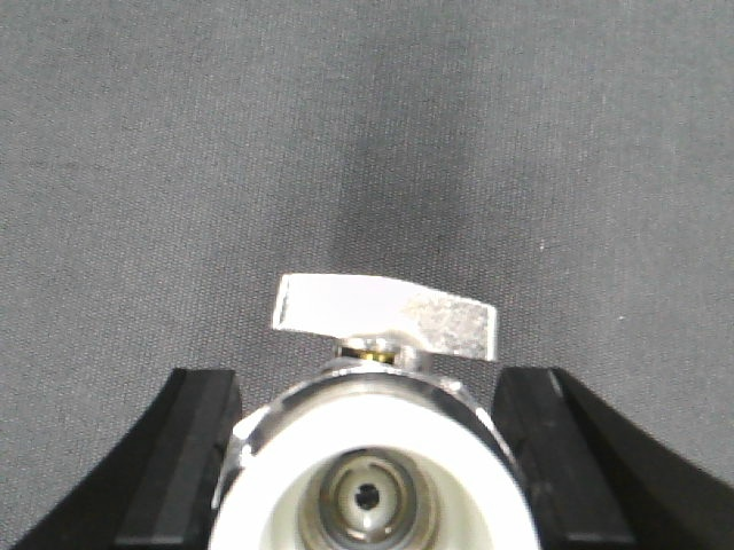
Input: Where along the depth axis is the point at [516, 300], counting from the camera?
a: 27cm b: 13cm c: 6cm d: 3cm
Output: a
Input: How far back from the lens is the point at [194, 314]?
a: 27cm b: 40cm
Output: a
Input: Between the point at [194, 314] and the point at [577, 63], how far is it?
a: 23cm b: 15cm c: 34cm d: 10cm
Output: a
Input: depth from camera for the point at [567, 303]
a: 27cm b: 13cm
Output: a
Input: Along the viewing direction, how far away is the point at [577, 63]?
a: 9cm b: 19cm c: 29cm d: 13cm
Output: c
